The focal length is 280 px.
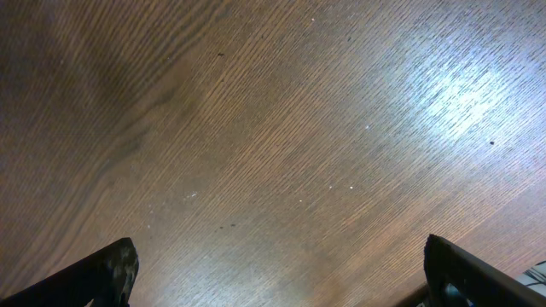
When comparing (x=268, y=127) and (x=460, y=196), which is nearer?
(x=268, y=127)

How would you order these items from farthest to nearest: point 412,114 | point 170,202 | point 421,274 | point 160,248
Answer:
point 160,248 > point 170,202 > point 412,114 > point 421,274

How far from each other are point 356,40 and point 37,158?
26.2 centimetres

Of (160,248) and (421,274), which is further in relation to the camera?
(160,248)

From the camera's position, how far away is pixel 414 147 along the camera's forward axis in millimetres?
225

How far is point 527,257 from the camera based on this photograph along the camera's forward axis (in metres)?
0.277

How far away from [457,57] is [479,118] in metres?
0.054

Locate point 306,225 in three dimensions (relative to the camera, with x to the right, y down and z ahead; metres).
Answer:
(0.033, 0.067, 0.254)

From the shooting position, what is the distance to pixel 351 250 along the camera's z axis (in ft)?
0.878

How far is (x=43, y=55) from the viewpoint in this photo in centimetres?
18.9

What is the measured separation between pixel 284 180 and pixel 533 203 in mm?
230

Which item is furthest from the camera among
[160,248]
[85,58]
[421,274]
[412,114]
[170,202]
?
[160,248]

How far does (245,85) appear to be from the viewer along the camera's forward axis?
201mm

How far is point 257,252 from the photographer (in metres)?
0.266

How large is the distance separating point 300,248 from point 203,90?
17.0 centimetres

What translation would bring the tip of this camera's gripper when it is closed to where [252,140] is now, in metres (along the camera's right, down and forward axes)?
(-0.014, -0.044, 0.124)

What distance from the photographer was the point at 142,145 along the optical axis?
0.218 m

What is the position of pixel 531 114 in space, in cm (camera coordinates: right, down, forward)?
(20.5, -3.0, 21.5)

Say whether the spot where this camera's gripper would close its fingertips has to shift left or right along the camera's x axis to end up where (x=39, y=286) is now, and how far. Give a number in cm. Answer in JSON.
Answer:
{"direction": "left", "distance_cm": 5.2}

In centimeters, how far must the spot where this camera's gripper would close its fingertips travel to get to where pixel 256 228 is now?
16.4

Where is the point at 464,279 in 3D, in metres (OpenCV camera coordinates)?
(0.049, 0.032, 0.070)

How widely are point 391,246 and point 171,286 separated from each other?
223 millimetres

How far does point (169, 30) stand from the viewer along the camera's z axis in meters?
0.185

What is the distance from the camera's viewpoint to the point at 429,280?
0.085m

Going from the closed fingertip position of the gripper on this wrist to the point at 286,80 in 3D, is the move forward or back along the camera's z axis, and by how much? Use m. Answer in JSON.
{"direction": "forward", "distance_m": 0.105}

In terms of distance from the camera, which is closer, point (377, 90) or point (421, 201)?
point (377, 90)

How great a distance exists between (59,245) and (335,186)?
26.2 centimetres
